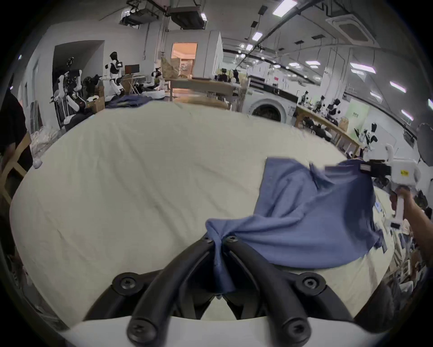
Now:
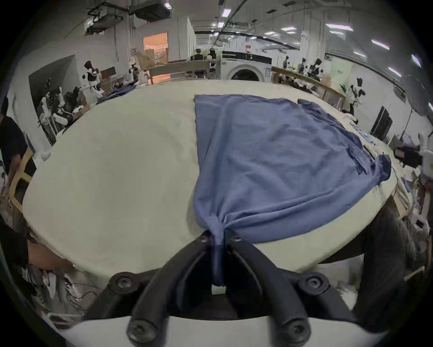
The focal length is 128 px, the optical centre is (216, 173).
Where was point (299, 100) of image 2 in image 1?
[329, 170]
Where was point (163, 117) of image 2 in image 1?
[174, 189]
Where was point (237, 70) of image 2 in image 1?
[261, 104]
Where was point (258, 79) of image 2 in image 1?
[279, 118]
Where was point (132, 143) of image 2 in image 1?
[130, 239]
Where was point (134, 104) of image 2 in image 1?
[141, 137]
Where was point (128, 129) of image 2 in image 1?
[124, 198]
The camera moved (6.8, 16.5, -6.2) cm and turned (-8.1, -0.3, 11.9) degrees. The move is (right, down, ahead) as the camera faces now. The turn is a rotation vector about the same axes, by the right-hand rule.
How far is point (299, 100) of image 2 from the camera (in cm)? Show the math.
In image 1: (329, 170)
Lens distortion: too large to triangulate
Depth by eye ≈ 43.6 cm
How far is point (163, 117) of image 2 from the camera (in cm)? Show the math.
In image 1: (174, 189)
Lens distortion: too large to triangulate
Depth by eye ≈ 30.4 cm
